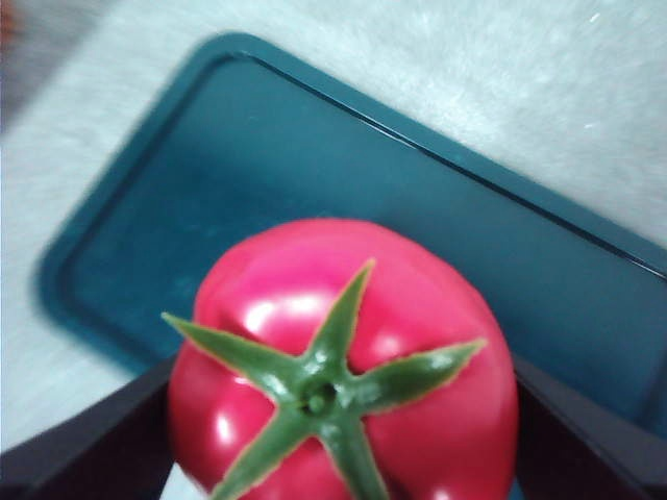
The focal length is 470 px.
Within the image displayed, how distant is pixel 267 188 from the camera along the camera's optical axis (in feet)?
0.72

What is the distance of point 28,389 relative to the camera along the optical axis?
0.668 ft

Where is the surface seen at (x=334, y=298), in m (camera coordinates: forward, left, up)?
(0.094, 0.002, -0.010)

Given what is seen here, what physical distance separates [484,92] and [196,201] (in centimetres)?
14.7

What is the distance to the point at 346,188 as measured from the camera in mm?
217

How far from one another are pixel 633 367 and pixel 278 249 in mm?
170

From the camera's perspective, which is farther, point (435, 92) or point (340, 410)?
point (435, 92)

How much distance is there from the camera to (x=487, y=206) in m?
0.21

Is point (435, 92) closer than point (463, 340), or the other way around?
point (463, 340)

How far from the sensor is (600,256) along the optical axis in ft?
0.68

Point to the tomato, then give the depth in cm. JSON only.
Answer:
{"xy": [344, 365], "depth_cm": 9.0}

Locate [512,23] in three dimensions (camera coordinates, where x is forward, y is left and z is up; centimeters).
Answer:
(23.6, -8.5, 11.3)

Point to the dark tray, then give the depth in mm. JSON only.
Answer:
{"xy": [210, 188], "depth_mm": 219}

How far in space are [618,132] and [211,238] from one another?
7.70 inches

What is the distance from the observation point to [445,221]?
8.34 inches

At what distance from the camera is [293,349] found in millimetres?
93

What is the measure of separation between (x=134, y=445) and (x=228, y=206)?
0.14 m

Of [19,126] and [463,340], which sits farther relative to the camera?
[19,126]

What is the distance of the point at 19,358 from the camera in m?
0.21
